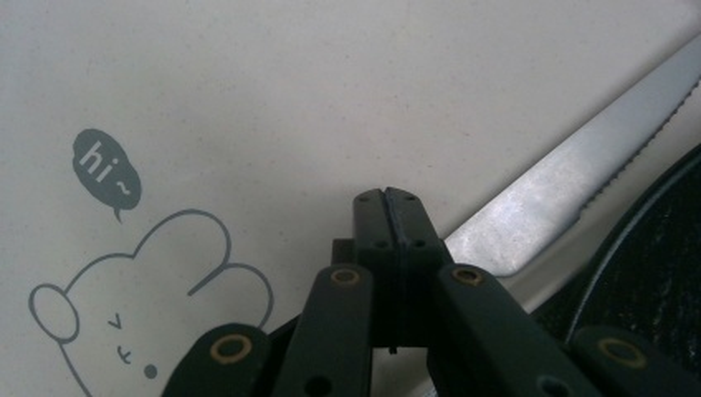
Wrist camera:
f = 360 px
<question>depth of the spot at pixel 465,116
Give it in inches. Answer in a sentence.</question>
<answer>From the viewpoint of this photo, the spot at pixel 465,116 is 4.4 inches away.</answer>
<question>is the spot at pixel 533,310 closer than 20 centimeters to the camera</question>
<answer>yes</answer>
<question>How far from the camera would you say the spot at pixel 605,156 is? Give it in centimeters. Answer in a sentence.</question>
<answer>The spot at pixel 605,156 has a depth from the camera of 10.7 centimeters.</answer>
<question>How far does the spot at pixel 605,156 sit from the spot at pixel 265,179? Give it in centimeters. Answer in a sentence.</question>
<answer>The segment joining the spot at pixel 265,179 and the spot at pixel 605,156 has a length of 10.5 centimeters.</answer>
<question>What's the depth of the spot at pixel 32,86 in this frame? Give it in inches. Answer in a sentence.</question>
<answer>In this image, the depth of the spot at pixel 32,86 is roughly 4.9 inches.</answer>
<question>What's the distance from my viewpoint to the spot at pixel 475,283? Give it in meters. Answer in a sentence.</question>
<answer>Relative to the camera, the spot at pixel 475,283 sits at a depth of 0.068 meters.</answer>
